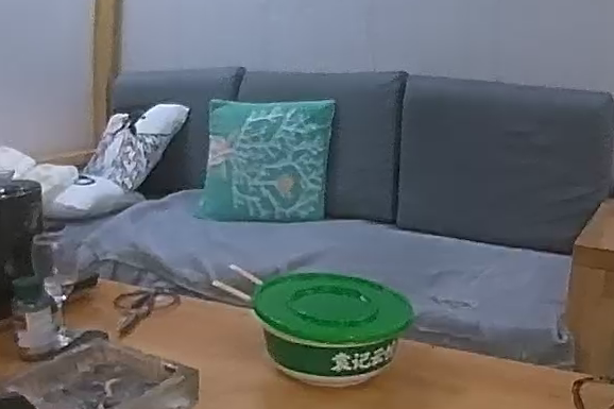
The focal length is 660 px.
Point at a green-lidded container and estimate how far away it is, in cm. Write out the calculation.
Pixel: (335, 328)
Opposite edges: (263, 329), (407, 329)
Size in pixels = 407 - 263 = 144 px
True size: about 14.6 cm
Distance = focal length * true size / size in pixels = 660 * 14.6 / 144 = 66.9 cm
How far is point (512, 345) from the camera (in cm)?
120.2
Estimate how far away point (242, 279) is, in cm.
143.3
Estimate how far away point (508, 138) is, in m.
1.72
